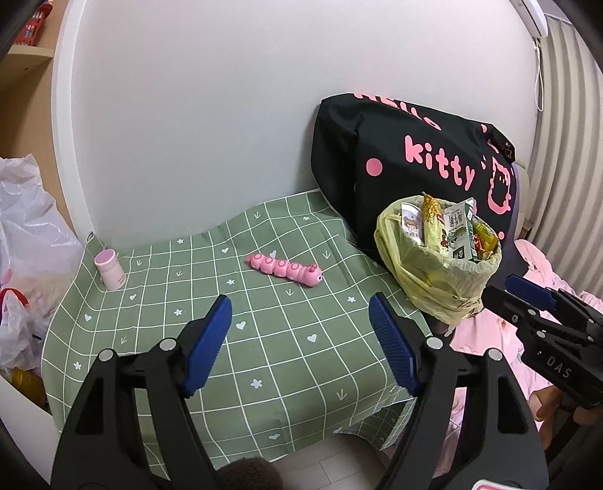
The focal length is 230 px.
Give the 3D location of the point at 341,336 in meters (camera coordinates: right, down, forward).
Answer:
(0.060, 0.139, 0.312)

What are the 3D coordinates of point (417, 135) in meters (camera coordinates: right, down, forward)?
(0.264, -0.236, 0.433)

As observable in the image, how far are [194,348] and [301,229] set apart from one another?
384mm

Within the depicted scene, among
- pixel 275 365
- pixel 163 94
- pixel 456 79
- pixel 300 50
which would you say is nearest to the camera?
pixel 275 365

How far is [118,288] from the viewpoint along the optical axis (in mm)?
336

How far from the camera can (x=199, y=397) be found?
21.1cm

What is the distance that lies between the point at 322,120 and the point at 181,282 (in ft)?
1.35

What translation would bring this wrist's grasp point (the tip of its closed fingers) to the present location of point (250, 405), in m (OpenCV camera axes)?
(-0.057, 0.156, 0.083)

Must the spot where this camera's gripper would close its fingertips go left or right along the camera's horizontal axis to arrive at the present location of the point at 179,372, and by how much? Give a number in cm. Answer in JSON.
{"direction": "left", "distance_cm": 4.1}

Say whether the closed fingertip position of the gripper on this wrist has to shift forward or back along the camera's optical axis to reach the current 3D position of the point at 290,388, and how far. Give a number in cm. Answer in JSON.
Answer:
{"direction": "forward", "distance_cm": 10.9}

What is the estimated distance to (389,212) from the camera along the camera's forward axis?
394mm

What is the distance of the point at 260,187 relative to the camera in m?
0.48

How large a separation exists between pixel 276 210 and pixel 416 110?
1.475ft

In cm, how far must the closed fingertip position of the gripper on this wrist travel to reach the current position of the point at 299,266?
27.1

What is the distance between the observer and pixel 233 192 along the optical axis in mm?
465

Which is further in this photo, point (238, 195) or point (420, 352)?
point (238, 195)

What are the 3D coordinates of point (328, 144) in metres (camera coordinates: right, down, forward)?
(0.058, -0.194, 0.435)

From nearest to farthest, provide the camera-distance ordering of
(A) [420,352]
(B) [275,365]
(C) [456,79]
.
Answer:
1. (A) [420,352]
2. (B) [275,365]
3. (C) [456,79]

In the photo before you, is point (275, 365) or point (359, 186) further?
point (359, 186)

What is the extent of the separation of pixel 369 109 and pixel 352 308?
1.308ft

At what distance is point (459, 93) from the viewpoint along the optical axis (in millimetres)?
519

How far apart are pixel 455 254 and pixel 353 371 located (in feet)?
0.82

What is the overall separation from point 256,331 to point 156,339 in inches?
6.10

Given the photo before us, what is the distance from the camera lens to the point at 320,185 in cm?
46.8

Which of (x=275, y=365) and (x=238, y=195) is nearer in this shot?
(x=275, y=365)

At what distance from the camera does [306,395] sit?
0.23 metres

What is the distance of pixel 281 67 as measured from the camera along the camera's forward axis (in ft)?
1.17
